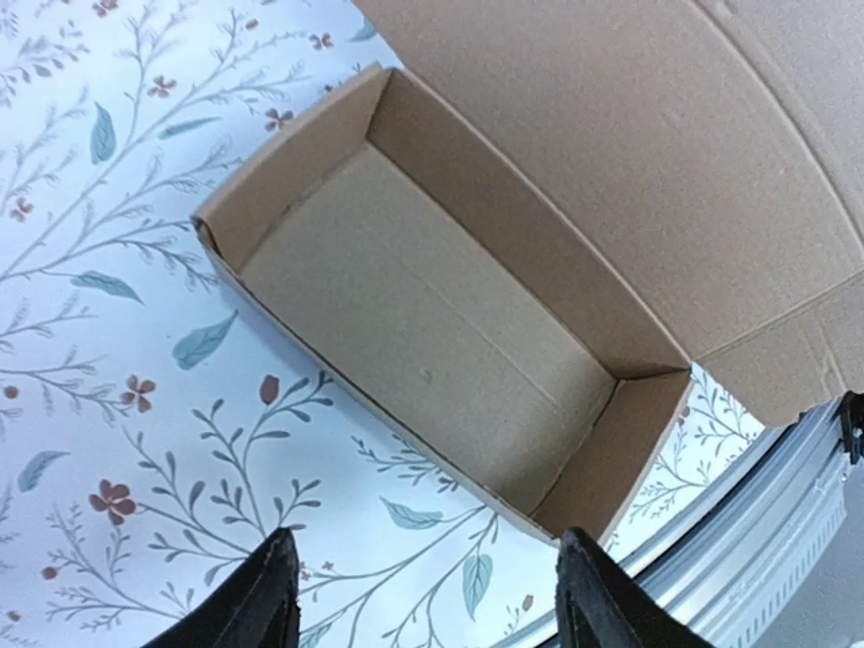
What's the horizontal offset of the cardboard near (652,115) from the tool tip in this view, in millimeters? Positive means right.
72
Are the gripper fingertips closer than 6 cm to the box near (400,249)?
Nope.
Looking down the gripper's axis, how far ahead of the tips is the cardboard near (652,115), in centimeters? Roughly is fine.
8
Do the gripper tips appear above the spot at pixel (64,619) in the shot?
Yep.
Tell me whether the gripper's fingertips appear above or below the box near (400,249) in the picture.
Below.
